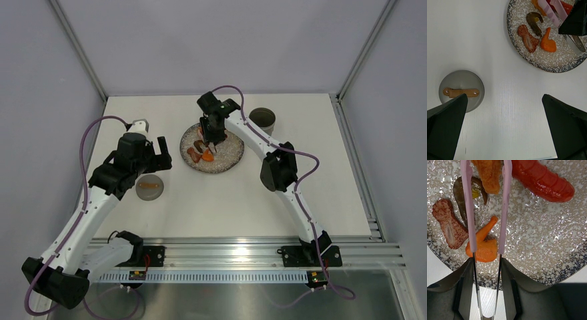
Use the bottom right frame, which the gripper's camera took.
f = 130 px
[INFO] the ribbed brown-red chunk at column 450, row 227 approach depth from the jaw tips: 68 mm
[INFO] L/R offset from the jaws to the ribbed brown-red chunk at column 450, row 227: 57 mm to the left
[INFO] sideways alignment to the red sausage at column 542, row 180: 59 mm to the right
